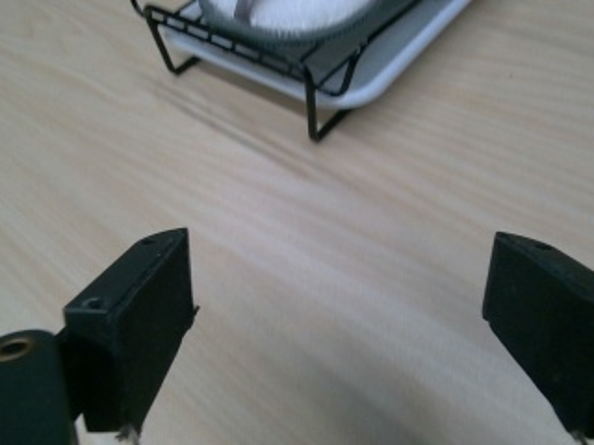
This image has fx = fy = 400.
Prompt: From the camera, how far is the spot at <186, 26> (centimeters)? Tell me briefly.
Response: 20.7 centimeters, roughly.

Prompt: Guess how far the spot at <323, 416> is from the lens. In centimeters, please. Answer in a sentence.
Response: It's roughly 13.2 centimeters from the lens.

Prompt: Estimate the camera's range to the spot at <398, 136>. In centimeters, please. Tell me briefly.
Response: Roughly 19.8 centimeters from the viewpoint.

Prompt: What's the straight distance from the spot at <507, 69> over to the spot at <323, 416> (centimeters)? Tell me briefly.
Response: Somewhere around 20.2 centimeters.

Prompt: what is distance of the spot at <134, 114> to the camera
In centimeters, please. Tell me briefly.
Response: About 22.5 centimeters from the camera.

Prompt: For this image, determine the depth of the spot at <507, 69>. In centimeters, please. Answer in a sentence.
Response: I'd say 21.9 centimeters.

